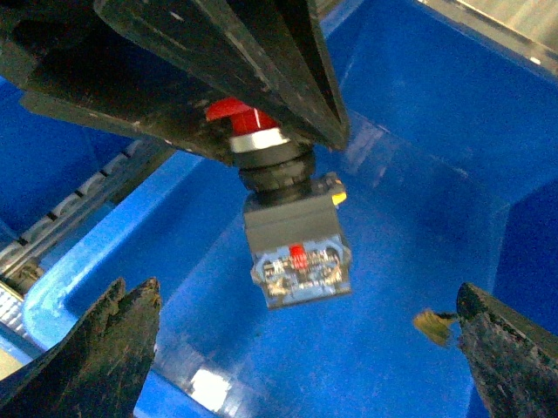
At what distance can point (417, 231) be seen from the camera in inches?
17.78

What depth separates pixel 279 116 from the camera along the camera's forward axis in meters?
0.093

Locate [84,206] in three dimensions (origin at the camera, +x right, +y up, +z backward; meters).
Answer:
(-0.243, 0.008, -0.429)

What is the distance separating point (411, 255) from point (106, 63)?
40.3 cm

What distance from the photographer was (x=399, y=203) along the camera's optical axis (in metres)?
0.469

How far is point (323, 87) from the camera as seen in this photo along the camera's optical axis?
0.104 m

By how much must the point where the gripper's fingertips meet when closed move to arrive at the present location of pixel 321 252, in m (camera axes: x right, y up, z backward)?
(0.006, 0.010, -0.012)

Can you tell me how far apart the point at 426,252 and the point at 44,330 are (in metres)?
0.403

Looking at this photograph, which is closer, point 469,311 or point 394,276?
point 469,311

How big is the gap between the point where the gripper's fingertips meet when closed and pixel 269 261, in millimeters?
19

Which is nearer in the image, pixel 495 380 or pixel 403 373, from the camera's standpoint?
pixel 495 380

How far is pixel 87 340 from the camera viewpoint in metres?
0.074

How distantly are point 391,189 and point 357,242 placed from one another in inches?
4.41

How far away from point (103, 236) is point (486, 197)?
53.7cm

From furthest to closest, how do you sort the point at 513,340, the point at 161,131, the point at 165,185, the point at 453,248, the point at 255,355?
the point at 453,248 → the point at 255,355 → the point at 165,185 → the point at 161,131 → the point at 513,340

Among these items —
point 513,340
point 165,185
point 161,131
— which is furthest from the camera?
point 165,185

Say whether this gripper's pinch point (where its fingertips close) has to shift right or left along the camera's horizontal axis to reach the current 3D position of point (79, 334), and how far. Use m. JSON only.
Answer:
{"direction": "left", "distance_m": 0.051}

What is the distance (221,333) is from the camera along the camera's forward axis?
32.3 cm

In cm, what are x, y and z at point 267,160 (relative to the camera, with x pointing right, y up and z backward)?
(-0.4, 1.7, -11.1)

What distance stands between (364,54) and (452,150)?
0.194m

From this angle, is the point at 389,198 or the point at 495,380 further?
the point at 389,198

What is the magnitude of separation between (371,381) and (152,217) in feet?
0.851

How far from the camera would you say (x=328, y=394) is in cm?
31.7

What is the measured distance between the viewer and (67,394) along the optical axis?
0.215 feet

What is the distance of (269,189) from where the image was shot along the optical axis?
116 mm

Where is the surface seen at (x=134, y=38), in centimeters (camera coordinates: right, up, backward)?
(-3.0, 3.6, -7.2)

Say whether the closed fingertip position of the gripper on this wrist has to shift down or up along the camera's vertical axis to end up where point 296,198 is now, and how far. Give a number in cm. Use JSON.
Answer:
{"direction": "up", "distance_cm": 2.7}
